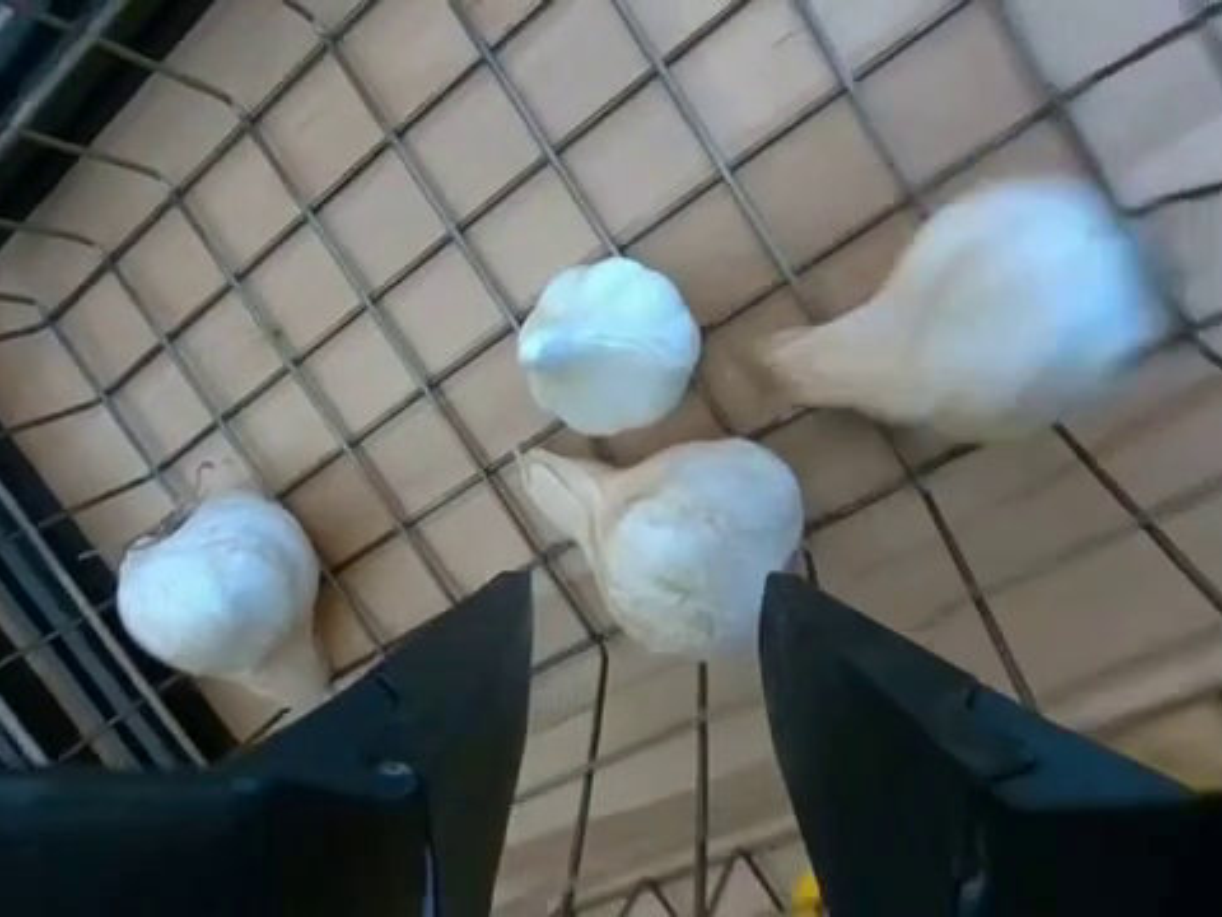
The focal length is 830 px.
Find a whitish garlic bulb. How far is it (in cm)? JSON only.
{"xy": [220, 582], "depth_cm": 19.0}
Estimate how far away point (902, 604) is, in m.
0.186
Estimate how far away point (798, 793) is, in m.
0.098
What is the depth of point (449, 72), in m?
0.181
